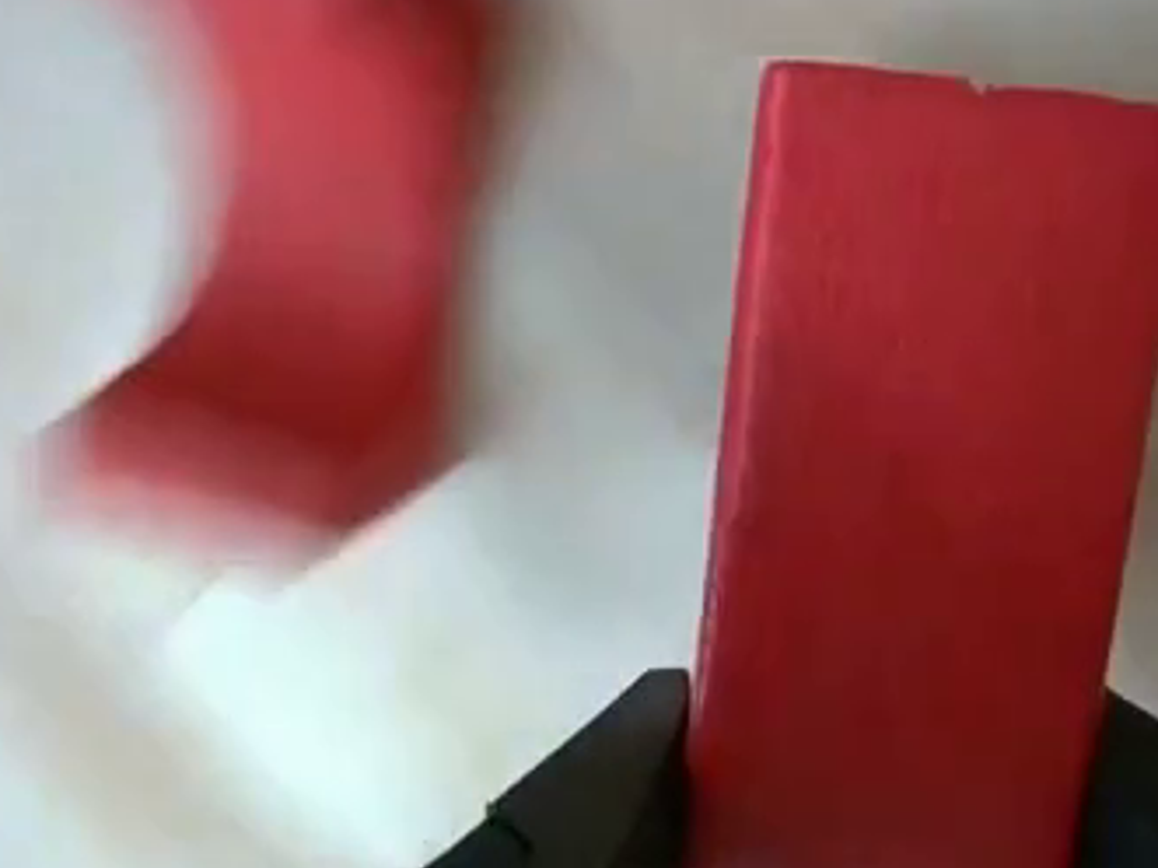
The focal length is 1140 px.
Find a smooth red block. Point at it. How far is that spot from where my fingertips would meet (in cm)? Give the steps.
Where the fingertips would meet: pixel (846, 725), depth ≈ 11.0 cm
Smooth red block: pixel (960, 204), depth ≈ 7.7 cm
Forward = object depth − fingertip depth = 7.7 − 11.0 = -3.3 cm
Right of the fingertips ≈ 0.5 cm
Down from the fingertips ≈ -4.1 cm
Total distance = √(forward² + right² + down²) = √((-3.3)² + 0.5² + (-4.1)²) = 5.3 cm
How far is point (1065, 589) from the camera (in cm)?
8.1
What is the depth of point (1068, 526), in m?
0.080
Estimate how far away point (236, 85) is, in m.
0.124
